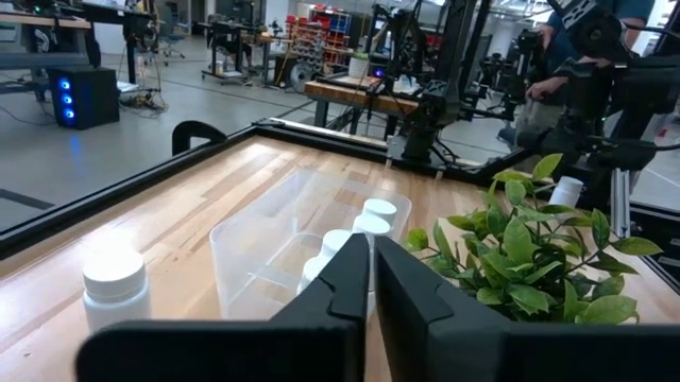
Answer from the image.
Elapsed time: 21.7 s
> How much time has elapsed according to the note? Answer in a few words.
21.7 seconds
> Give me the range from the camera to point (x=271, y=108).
about 4.116 m
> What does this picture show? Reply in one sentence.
A dark gripper reaches over a wooden tabletop holding white bottles, a clear plastic bin and a leafy green plant, with a workshop-like room behind it.
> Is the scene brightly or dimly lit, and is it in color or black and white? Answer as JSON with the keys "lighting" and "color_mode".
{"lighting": "bright", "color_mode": "color"}
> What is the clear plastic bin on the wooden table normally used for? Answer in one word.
Storage
